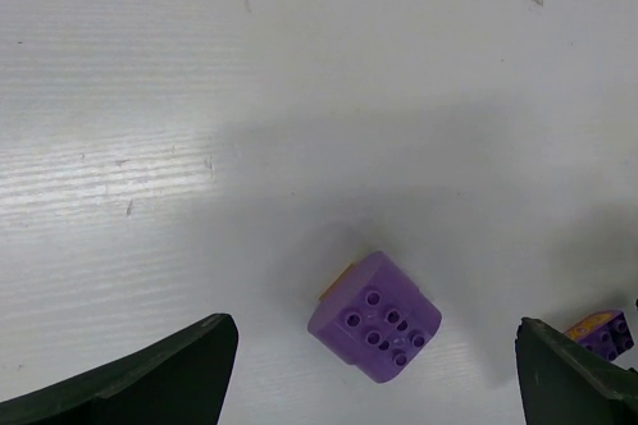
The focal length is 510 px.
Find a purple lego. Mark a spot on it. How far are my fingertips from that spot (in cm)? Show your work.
Where the fingertips would meet: at (367, 328), depth ≈ 14.9 cm
Purple lego: at (376, 319), depth ≈ 27.9 cm
Forward = object depth − fingertip depth = 27.9 − 14.9 = 13.0 cm
Right of the fingertips ≈ -0.1 cm
Down from the fingertips ≈ 0.9 cm
Straight-line distance = √(forward² + right² + down²) = √(13.0² + (-0.1)² + 0.9²) = 13.0 cm
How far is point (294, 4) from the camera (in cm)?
27.9
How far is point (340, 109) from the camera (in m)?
0.298
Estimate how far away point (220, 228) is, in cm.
29.1
